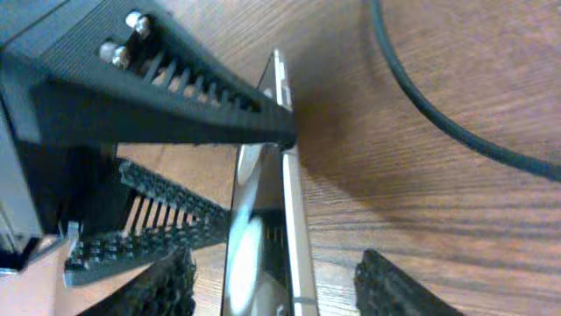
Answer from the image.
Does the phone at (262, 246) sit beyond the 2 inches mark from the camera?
yes
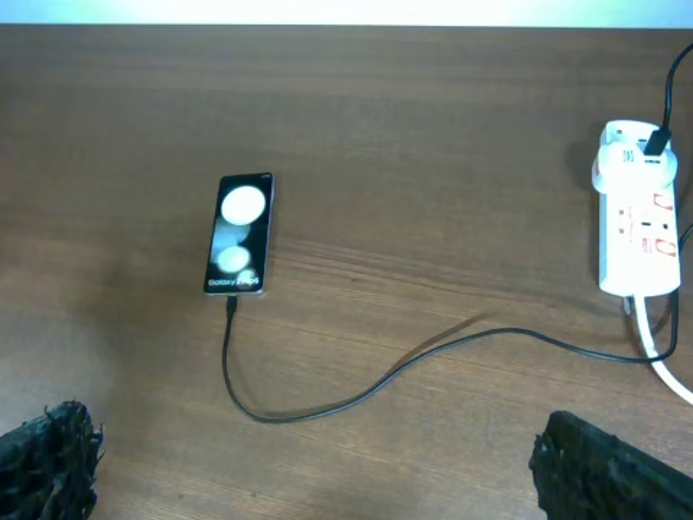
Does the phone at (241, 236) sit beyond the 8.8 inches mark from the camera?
yes
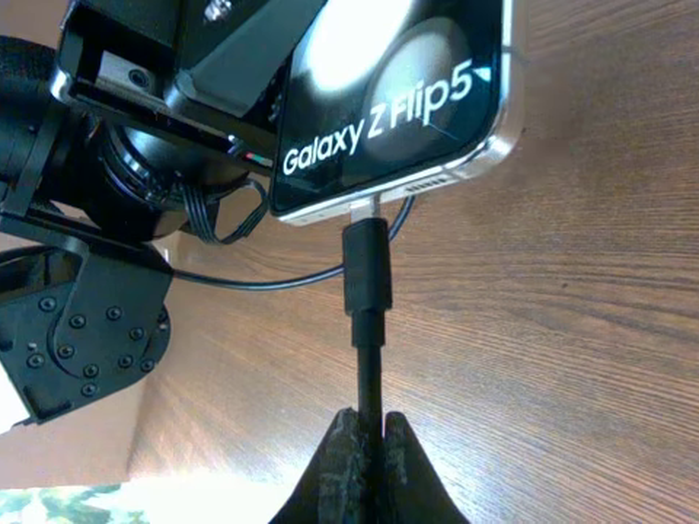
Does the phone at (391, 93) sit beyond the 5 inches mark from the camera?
no
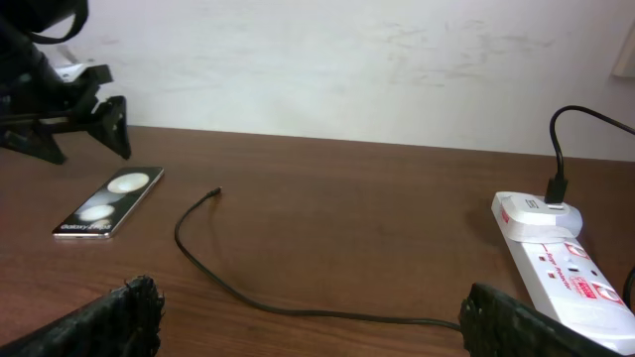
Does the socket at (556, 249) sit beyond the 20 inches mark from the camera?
no
